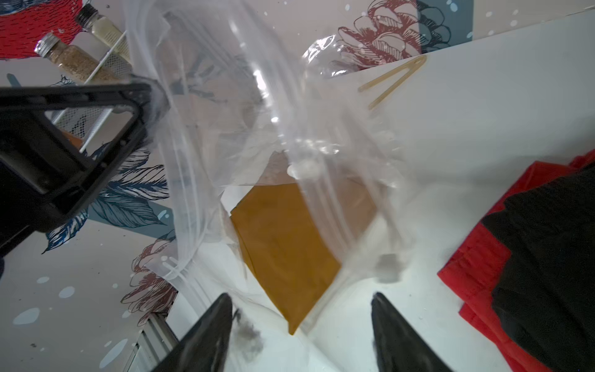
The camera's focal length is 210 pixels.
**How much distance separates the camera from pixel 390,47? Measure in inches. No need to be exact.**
Estimated at 19 inches.

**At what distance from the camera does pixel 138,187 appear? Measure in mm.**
Somewhere near 560 millimeters.

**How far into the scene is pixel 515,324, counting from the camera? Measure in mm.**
Close to 183 millimeters.

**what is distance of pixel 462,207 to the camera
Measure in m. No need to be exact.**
Estimated at 0.29 meters.

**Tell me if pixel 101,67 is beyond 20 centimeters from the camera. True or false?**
true

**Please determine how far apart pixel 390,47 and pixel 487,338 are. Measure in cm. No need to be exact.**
About 52 centimeters apart.

